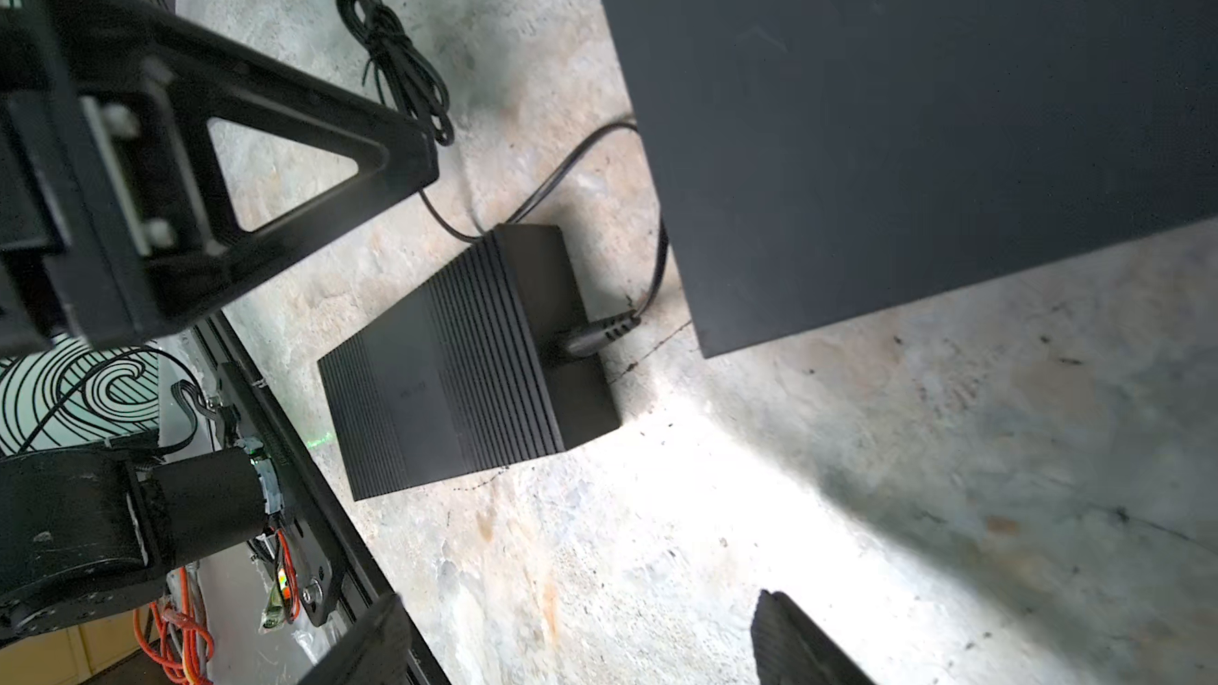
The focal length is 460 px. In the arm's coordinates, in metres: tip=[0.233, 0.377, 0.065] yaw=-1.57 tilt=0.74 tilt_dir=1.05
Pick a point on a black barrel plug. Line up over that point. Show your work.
Black barrel plug: pixel (597, 338)
Going straight down, the gripper lands at: (693, 512)
Offset right in the picture ~ -0.025 m
Offset up in the picture ~ 0.049 m
Picture right, in the arm's axes = (cos(yaw), sin(yaw)) = (cos(-1.57), sin(-1.57)) = (0.001, -1.000)
Picture up, in the arm's axes = (-sin(yaw), cos(yaw)) = (1.000, 0.001)
Move = offset right * picture right + offset up * picture up = -0.025 * (0.001, -1.000) + 0.049 * (1.000, 0.001) = (0.049, 0.025) m
Goal = tip + move = (0.233, 0.377) + (0.049, 0.025) = (0.282, 0.402) m
Distance to move = sqrt(0.049**2 + 0.025**2) = 0.055 m
Lined up before the move (within 0.02 m)? 0.055 >= 0.02, so no
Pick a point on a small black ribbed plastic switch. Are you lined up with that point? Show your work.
Small black ribbed plastic switch: pixel (465, 356)
Going straight down, the gripper lands at: (693, 512)
Offset right in the picture ~ -0.069 m
Offset up in the picture ~ 0.041 m
Picture right, in the arm's axes = (cos(yaw), sin(yaw)) = (cos(-1.57), sin(-1.57)) = (0.001, -1.000)
Picture up, in the arm's axes = (-sin(yaw), cos(yaw)) = (1.000, 0.001)
Move = offset right * picture right + offset up * picture up = -0.069 * (0.001, -1.000) + 0.041 * (1.000, 0.001) = (0.041, 0.069) m
Goal = tip + move = (0.233, 0.377) + (0.041, 0.069) = (0.274, 0.446) m
Distance to move = sqrt(0.041**2 + 0.069**2) = 0.080 m
Lined up (within 0.02 m)? 0.080 >= 0.02, so no
